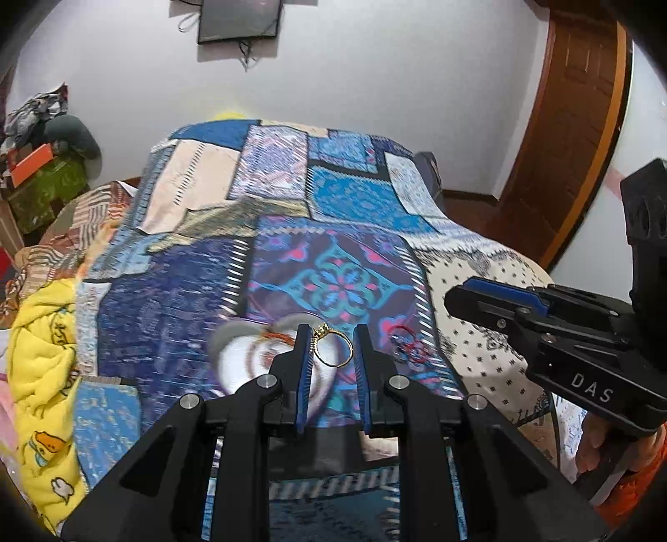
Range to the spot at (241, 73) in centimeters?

96.2 cm

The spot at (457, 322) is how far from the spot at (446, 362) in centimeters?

6.3 cm

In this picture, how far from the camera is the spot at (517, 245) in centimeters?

159.6 cm

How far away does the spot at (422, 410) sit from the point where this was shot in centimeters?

6.5 cm

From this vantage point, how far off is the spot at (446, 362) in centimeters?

23.8 cm

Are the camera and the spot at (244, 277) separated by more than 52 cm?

Nope

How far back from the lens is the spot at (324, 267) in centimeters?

27.7 cm

